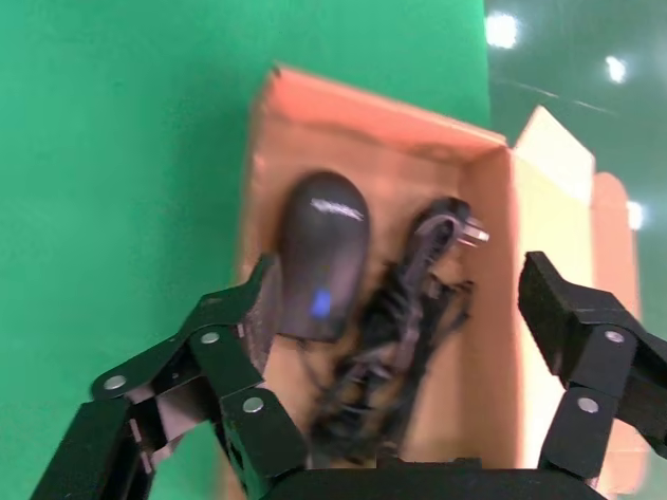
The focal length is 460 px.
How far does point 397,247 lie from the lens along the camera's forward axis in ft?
1.01

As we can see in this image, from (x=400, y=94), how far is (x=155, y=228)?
19.6cm

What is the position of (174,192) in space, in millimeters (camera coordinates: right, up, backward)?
(-86, 31, -262)

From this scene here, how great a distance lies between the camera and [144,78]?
26.5 centimetres

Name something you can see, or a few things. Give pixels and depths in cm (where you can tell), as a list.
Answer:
- coiled power cord (400, 313)
- black mouse (323, 250): 25.3 cm

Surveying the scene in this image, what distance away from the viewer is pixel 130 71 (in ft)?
0.86

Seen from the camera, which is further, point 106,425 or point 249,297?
point 249,297

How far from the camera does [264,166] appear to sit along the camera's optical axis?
278 millimetres

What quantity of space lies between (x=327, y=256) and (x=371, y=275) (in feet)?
0.17

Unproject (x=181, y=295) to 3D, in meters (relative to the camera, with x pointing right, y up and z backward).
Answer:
(-0.081, -0.024, -0.255)

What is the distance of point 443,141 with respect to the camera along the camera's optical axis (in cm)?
30.5

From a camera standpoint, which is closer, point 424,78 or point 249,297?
point 249,297

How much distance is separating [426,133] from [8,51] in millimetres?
228

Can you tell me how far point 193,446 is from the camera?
24.6 centimetres

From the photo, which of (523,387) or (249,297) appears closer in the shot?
(249,297)

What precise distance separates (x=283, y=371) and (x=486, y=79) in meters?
0.29

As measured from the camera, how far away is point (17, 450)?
0.22m

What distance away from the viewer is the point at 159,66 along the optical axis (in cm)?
27.0
